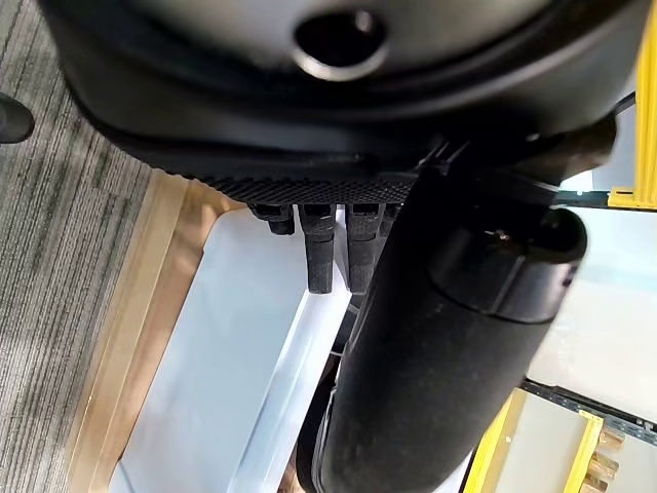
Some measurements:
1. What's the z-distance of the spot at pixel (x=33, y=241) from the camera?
42.4cm
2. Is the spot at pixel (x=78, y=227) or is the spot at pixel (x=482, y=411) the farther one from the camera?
the spot at pixel (x=78, y=227)
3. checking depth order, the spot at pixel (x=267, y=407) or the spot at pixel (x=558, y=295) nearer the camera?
the spot at pixel (x=558, y=295)
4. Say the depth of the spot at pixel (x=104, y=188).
45.9cm
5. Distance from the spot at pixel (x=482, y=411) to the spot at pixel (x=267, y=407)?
19.3cm
